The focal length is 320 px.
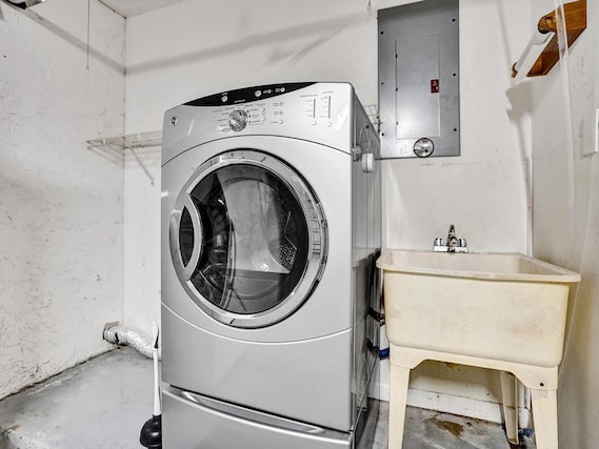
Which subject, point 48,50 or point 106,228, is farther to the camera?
point 106,228

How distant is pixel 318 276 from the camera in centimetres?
99

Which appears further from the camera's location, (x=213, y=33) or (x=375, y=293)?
(x=213, y=33)

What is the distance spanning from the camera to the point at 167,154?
3.99 feet

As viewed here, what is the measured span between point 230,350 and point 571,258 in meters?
1.21

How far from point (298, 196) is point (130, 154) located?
5.96 feet

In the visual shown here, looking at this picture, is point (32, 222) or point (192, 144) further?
point (32, 222)

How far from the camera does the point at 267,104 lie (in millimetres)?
1049

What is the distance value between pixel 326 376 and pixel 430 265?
815 millimetres

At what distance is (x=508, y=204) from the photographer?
154 cm

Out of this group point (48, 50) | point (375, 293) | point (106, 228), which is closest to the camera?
point (375, 293)

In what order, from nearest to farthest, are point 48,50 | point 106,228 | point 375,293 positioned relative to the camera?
point 375,293
point 48,50
point 106,228

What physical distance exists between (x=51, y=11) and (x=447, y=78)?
2.24 meters

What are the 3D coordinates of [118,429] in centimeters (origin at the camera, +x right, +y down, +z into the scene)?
(-80, 91, 140)

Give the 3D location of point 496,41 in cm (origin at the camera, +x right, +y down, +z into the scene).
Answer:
(92, -86, 155)

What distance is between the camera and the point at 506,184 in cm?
155

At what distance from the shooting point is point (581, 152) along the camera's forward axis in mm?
1062

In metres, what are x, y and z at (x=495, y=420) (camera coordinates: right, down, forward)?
(0.93, 0.93, 1.57)

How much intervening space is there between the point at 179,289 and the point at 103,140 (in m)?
1.41

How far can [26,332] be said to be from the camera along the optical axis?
1714mm

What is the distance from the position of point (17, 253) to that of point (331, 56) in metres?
2.02

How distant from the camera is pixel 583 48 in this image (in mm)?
1066

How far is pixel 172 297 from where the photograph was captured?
1.20 m
